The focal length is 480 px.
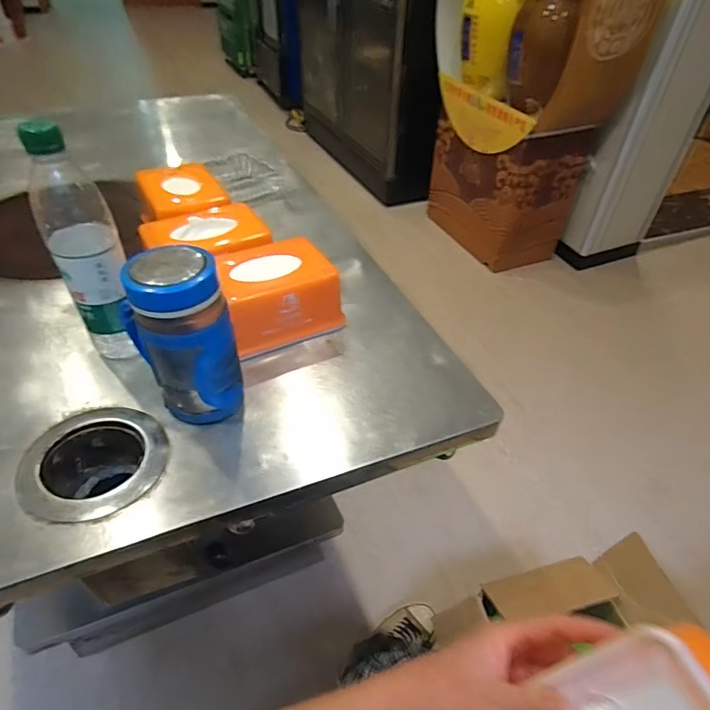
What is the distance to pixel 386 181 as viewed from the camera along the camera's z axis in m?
2.509

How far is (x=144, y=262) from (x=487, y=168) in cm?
176.7

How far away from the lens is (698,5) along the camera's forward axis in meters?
1.532

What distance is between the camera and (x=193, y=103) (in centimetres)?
134.1

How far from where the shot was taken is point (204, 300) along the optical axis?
0.415m

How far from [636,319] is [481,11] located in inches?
47.24

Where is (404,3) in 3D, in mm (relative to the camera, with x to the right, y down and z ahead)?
(184, -1285, 2039)

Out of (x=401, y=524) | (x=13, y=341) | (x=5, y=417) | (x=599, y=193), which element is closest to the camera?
(x=5, y=417)

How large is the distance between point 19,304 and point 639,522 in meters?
1.342

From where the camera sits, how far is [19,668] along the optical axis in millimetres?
861

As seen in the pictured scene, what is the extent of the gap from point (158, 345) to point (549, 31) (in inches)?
66.10

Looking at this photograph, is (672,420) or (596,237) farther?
(596,237)

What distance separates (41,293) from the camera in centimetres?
67.1

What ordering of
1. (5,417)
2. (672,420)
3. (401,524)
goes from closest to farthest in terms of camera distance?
(5,417)
(401,524)
(672,420)

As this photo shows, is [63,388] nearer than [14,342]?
Yes

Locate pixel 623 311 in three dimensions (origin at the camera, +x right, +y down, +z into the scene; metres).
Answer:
(0.998, -0.142, 1.834)

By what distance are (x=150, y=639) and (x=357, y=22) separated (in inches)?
105.83

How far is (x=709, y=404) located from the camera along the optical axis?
142.4cm

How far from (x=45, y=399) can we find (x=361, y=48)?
8.553 ft

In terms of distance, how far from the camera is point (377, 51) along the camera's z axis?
8.594 feet

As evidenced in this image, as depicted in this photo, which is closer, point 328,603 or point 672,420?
point 328,603

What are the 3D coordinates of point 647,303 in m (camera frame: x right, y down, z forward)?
(1.075, -0.171, 1.819)

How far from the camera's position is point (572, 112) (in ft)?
5.411
